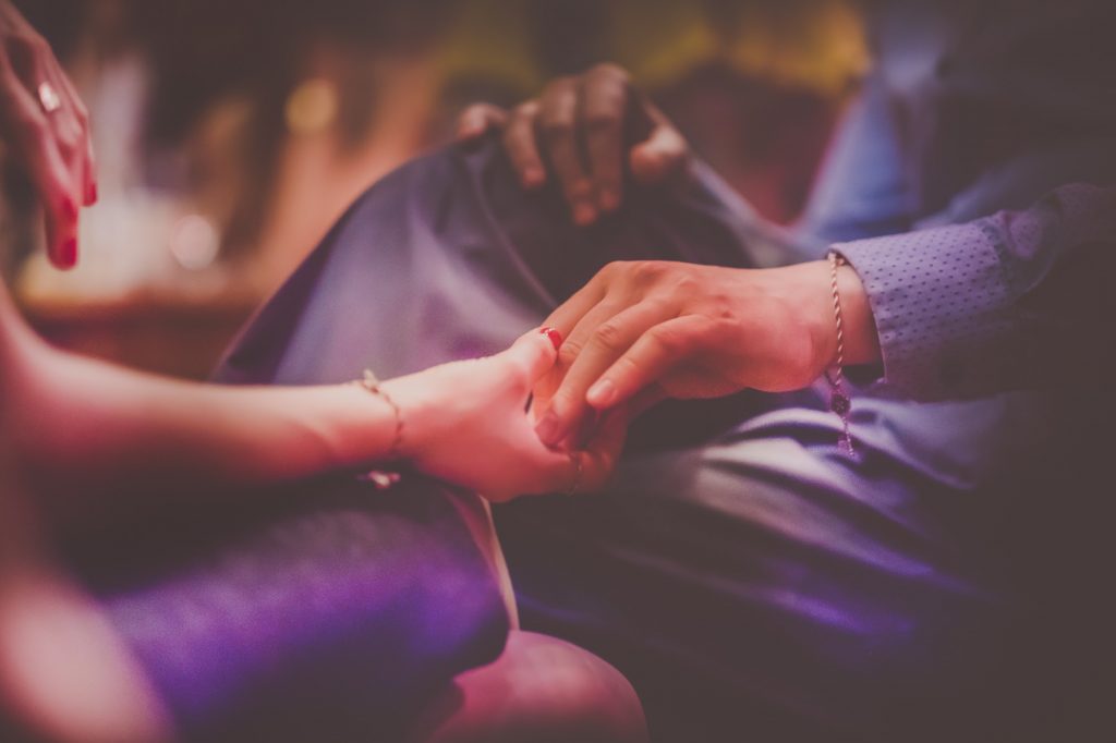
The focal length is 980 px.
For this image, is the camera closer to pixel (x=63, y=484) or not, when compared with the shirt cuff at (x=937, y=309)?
yes
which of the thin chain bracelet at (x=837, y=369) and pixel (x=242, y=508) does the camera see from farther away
thin chain bracelet at (x=837, y=369)
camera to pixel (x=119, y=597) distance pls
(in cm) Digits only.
35.6
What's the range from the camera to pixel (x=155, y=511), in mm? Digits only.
357
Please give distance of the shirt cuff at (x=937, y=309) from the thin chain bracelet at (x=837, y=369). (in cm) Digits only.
5.7
